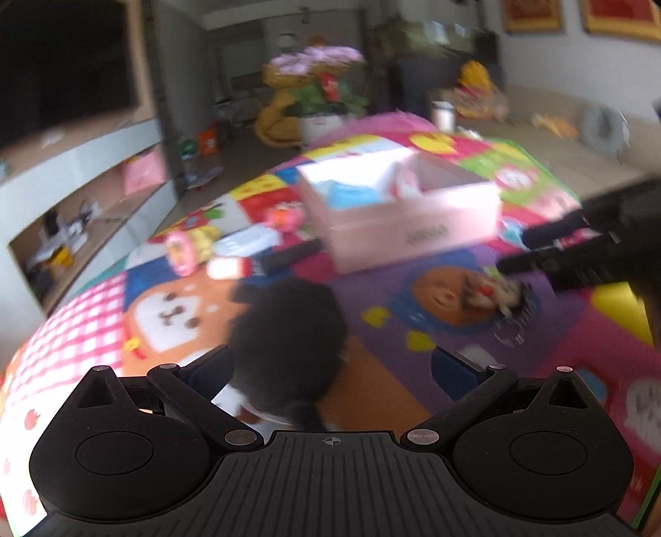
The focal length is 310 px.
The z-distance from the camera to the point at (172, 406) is 70 mm.
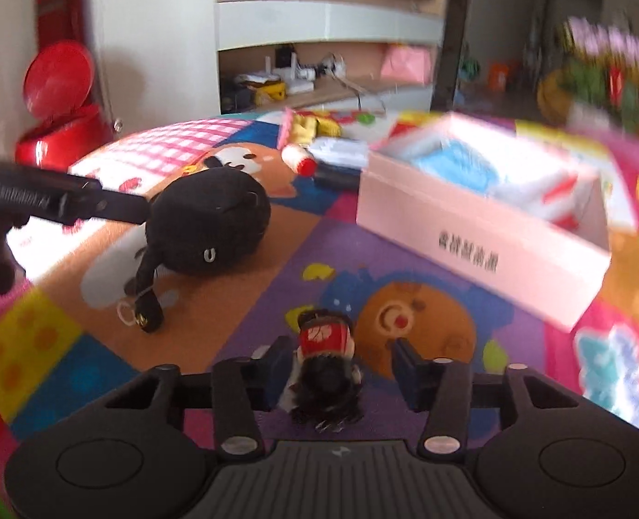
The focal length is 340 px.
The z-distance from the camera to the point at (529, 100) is 3137 mm.
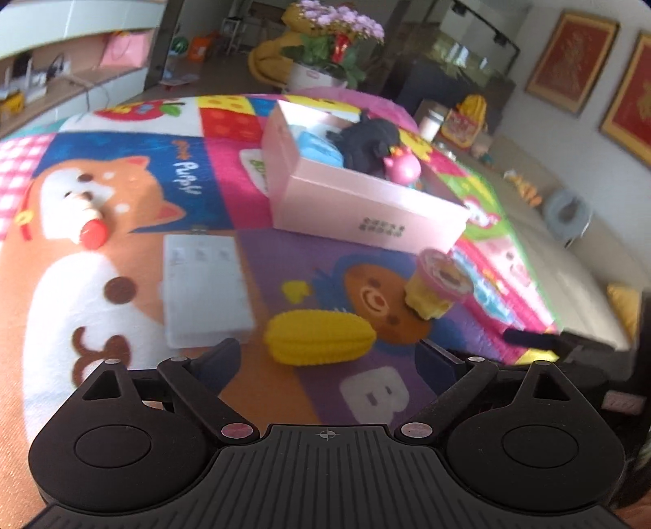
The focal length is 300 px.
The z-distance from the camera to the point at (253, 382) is 151 mm.
